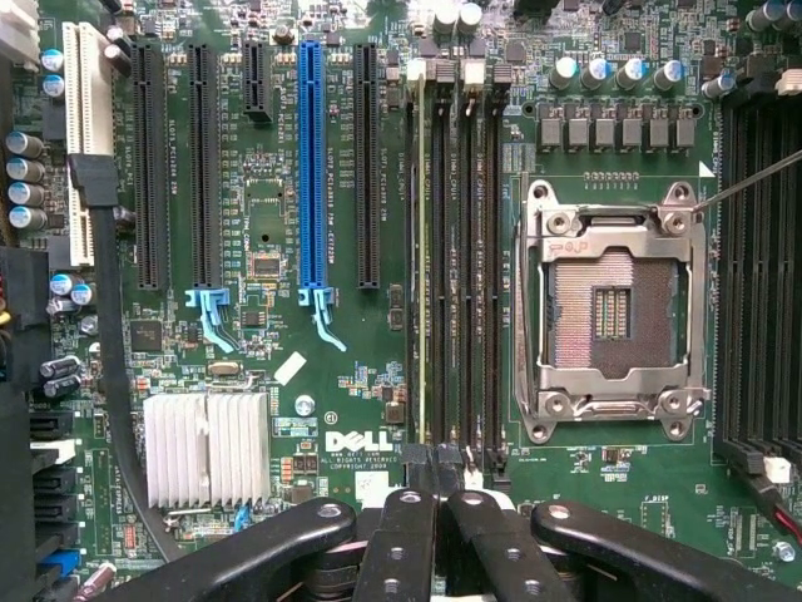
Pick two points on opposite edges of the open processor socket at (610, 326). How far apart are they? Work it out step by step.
Real size: about 8.3 cm
Endpoints: (608, 207), (612, 419)
Size in the image = sqrt((612 - 608)^2 + (419 - 207)^2) = 212 px
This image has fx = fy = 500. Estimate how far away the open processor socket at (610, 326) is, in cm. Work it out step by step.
Distance from the camera = focal length * real size / size in the image = 500 * 8.3 / 212 = 19.6 cm
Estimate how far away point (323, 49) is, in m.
0.19
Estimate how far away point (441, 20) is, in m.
0.18
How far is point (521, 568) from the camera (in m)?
0.08
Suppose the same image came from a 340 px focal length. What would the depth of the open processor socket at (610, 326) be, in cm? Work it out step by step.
Distance from the camera = focal length * real size / size in the image = 340 * 8.3 / 212 = 13.3 cm
